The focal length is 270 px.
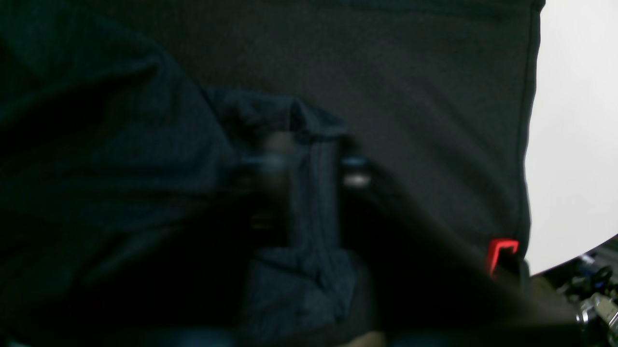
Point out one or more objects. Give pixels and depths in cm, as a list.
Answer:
- shirt (120, 168): 14.0 cm

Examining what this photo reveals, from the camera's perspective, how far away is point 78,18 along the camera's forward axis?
5.33 inches

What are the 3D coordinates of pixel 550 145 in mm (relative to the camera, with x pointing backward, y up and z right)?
(-270, 30, 248)

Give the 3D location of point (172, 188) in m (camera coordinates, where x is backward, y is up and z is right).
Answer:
(-0.147, -0.008, -0.076)

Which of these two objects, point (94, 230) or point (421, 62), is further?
point (421, 62)

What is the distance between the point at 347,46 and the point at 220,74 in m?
0.09

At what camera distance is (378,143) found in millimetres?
204

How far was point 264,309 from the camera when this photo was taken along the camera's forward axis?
0.19 meters

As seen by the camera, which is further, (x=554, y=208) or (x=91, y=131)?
(x=554, y=208)

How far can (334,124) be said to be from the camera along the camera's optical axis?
0.18m

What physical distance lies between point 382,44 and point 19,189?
23.6cm

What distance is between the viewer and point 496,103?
0.766 ft

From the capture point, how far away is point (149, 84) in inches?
5.45

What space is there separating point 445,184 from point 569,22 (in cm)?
20.3

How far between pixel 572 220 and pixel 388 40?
31.8cm

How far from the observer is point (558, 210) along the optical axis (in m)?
0.30

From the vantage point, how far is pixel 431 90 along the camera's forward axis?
8.25 inches

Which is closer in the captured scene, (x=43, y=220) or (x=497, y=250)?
(x=43, y=220)
